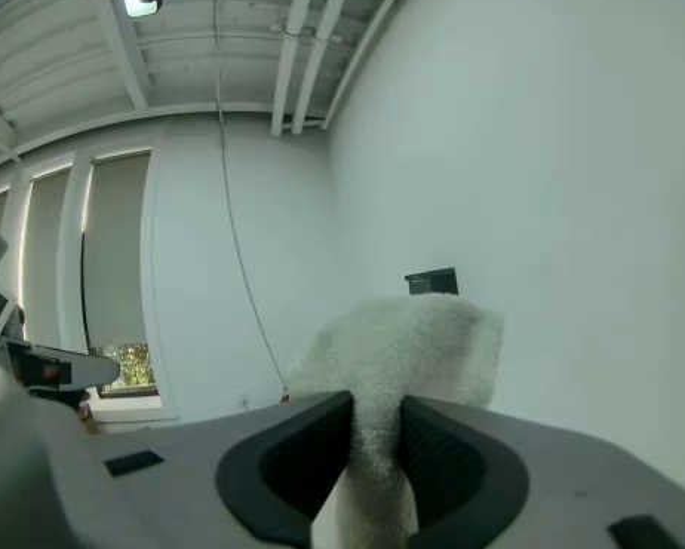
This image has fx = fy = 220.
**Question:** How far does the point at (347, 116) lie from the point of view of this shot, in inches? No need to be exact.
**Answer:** I'd say 59 in.

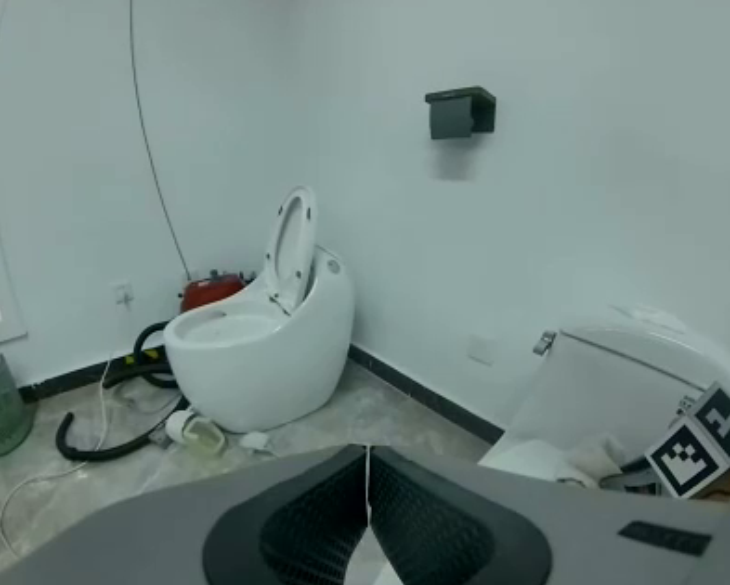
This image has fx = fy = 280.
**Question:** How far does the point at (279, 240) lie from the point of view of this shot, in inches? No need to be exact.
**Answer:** I'd say 43 in.

